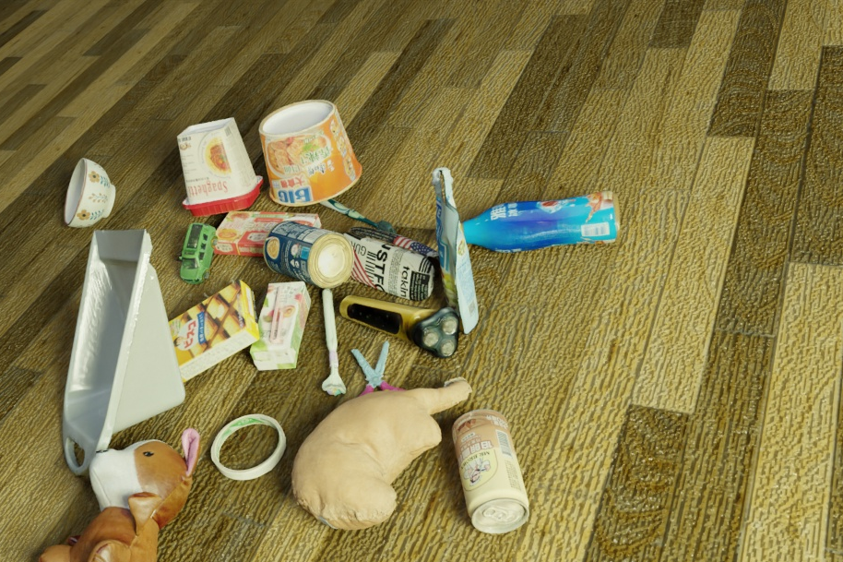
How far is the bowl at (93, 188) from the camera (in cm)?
139.6
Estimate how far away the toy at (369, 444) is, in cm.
88.5
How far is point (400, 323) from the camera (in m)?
1.00
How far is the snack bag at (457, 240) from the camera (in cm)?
98.7
